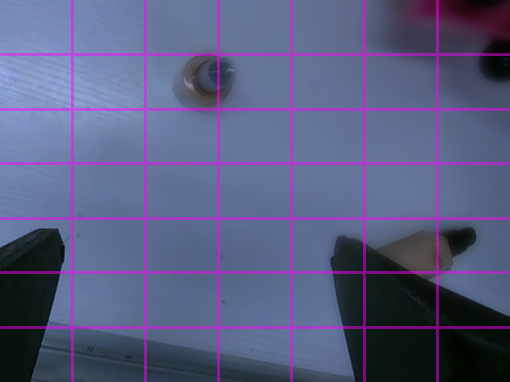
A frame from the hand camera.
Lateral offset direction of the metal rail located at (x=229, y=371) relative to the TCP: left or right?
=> right
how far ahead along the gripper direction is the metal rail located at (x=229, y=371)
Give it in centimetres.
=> 7.5
